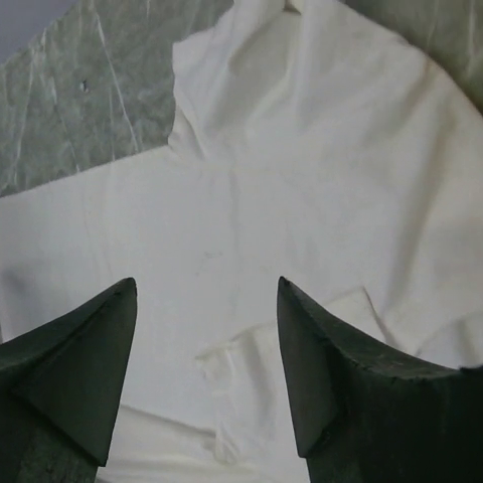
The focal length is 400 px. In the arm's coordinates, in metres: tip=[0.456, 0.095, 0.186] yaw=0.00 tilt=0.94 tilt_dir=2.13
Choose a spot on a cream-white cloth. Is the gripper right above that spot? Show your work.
Cream-white cloth: pixel (328, 163)
Going straight down, the gripper lands at: (351, 242)
Error right in the image ≈ -0.018 m
Error up in the image ≈ 0.056 m
Image right, in the arm's axes = (cos(yaw), sin(yaw)) = (cos(0.00), sin(0.00)) = (1.000, 0.000)
Image up, in the arm's axes = (-sin(yaw), cos(yaw)) = (0.000, 1.000)
Move = error right * image right + error up * image up = -0.018 * (1.000, 0.000) + 0.056 * (0.000, 1.000) = (-0.018, 0.056) m
New position = tip + move = (0.456, 0.095) + (-0.018, 0.056) = (0.438, 0.151) m
Length of the move = sqrt((-0.018)^2 + 0.056^2) = 0.059 m
Lined up (within 0.02 m)? 0.059 >= 0.02, so no
